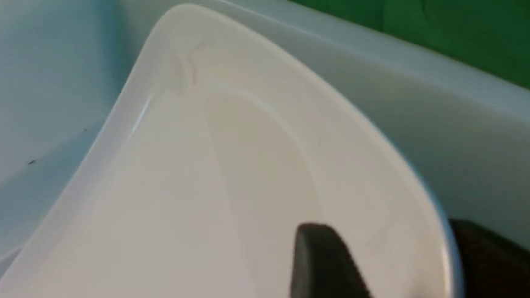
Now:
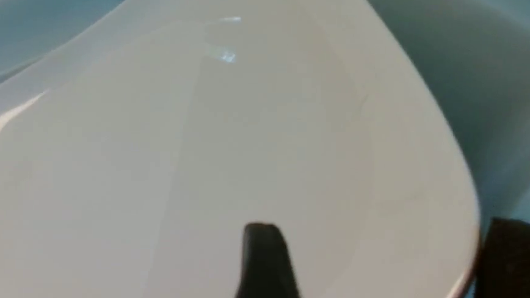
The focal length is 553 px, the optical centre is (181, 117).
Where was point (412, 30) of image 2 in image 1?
[440, 142]
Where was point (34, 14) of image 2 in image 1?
[80, 159]
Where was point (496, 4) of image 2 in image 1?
[515, 113]
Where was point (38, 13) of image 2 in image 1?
[84, 157]
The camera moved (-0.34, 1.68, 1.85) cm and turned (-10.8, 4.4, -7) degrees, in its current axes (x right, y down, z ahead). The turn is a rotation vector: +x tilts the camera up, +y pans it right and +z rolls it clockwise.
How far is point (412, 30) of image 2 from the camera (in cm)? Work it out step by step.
In image 1: (440, 142)
Lens distortion: small
With the camera's turn undone = (440, 142) rotated by (10.8, -4.4, 7) degrees = (392, 66)
Shift in y = 66 − 30 = 36 px
Pixels from centre = 66 − 117 = -51 px
Depth = (focal length × move down − pixels from centre × move ahead) ÷ shift = (553 × 1.68 − (-51) × 1.85) ÷ 36 = (929.04 − (-94.35)) ÷ 36 = 1023.39 ÷ 36 = 28.4 cm
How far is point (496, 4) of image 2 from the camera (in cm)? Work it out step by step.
In image 1: (515, 113)
Lens distortion: small
With the camera's turn undone = (515, 113) rotated by (10.8, -4.4, 7) degrees = (467, 47)
Shift in y = 47 − 4 = 43 px
Pixels from centre = 47 − 117 = -70 px
Depth = (focal length × move down − pixels from centre × move ahead) ÷ shift = (553 × 1.68 − (-70) × 1.85) ÷ 43 = (929.04 − (-129.5)) ÷ 43 = 1058.54 ÷ 43 = 24.6 cm
